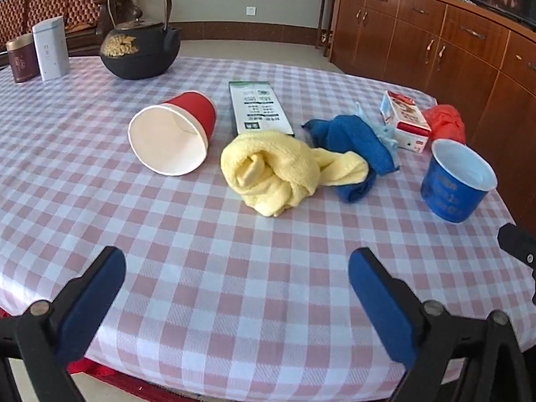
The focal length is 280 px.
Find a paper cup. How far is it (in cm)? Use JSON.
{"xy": [170, 135], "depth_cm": 24.2}
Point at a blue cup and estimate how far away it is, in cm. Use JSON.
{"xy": [457, 180], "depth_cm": 18.8}
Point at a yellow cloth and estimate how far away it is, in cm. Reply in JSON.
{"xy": [273, 170], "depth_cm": 19.7}
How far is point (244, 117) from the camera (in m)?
0.273
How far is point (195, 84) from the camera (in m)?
0.435
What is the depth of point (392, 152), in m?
0.257
